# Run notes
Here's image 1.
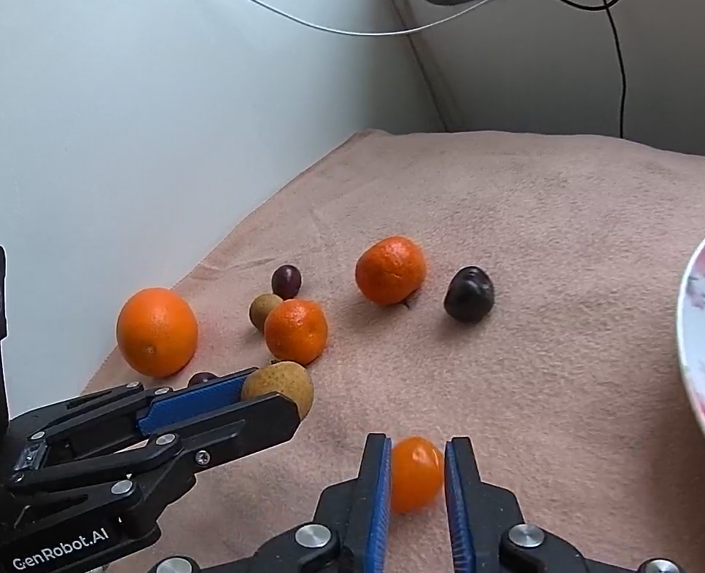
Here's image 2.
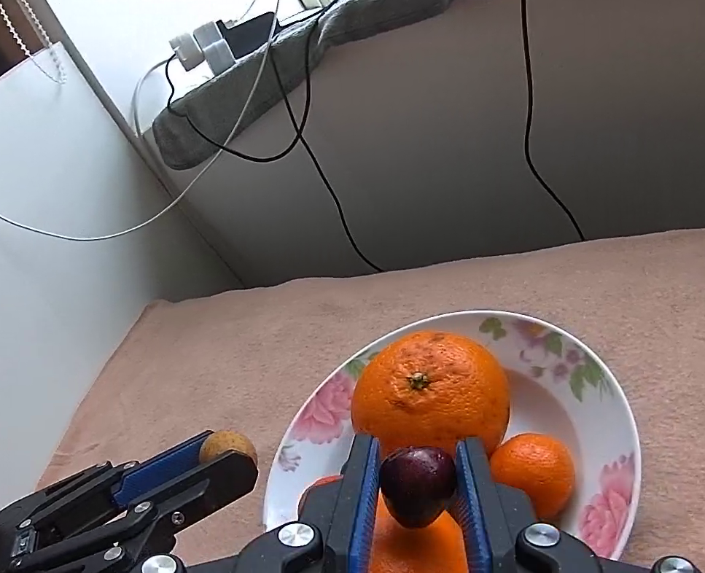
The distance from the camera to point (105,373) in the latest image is 0.495 m.
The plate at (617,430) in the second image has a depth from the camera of 0.146 m.
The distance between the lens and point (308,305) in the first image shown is 0.252 m.
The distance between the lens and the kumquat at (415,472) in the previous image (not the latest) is 0.152 m.
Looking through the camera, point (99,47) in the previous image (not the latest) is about 0.299 m away.
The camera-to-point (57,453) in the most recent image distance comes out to 0.420 m.
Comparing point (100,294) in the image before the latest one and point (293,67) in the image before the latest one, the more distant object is point (293,67) in the image before the latest one.
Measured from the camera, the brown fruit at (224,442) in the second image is 0.174 m away.
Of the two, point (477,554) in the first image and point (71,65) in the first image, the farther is point (71,65) in the first image.
